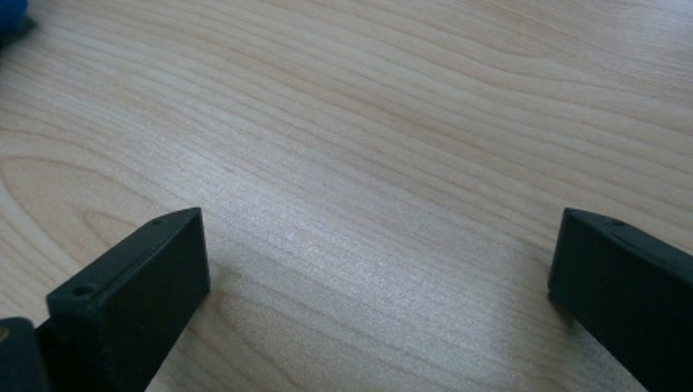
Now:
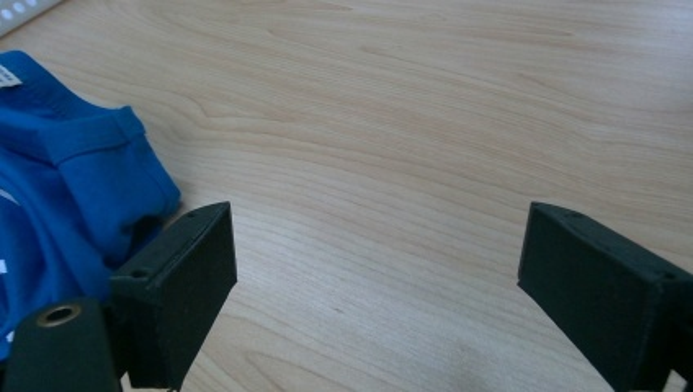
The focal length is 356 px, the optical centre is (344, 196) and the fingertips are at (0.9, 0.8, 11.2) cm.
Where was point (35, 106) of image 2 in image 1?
out of view
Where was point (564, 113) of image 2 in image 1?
out of view
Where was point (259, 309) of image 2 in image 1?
[115, 159]
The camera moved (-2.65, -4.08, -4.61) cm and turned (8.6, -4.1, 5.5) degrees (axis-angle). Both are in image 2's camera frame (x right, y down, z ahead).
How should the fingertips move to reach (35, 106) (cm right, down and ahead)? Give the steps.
In image 1: out of view, so can't triangulate
Depth ~ 17.9 cm
Right of the camera ~ -15.8 cm
Down from the camera ~ -4.6 cm
Offset = (right, down, depth) - fingertips = (-15.8, -4.6, 17.9) - (0.9, 0.8, 11.2) = (-16.7, -5.4, 6.7) cm
Would closing now pinch that exact spot? no
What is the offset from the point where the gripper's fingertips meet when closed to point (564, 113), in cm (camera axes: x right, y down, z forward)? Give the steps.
In image 1: out of view, so can't triangulate
Depth ~ 21.1 cm
Right of the camera ~ 13.2 cm
Down from the camera ~ -5.0 cm
Offset = (right, down, depth) - fingertips = (13.2, -5.0, 21.1) - (0.9, 0.8, 11.2) = (12.3, -5.8, 9.9) cm
Would closing now pinch that exact spot? no
